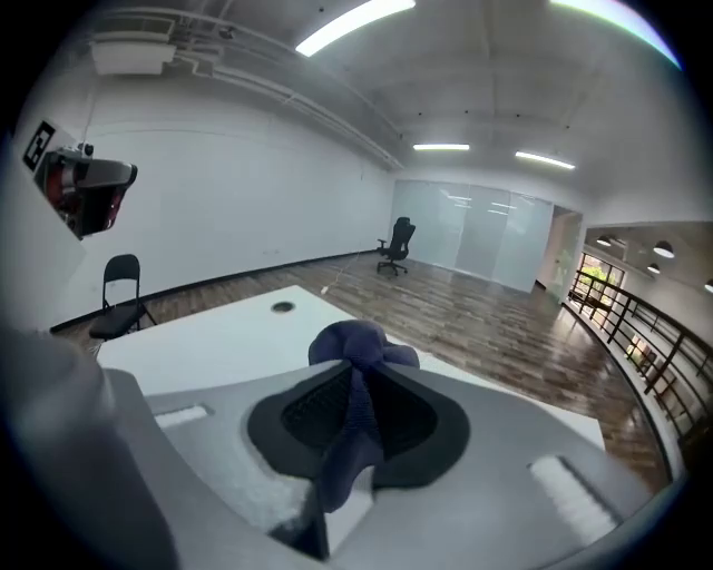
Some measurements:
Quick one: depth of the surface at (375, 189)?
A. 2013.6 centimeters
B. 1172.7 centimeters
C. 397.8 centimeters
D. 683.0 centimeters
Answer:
C
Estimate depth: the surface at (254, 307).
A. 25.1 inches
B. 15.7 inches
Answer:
B
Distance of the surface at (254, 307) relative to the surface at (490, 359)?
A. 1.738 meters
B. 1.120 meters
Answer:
A
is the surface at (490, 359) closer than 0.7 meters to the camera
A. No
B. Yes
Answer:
A
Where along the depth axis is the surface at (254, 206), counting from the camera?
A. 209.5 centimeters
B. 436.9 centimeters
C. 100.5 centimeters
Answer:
A
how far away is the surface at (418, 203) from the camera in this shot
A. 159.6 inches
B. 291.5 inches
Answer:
A
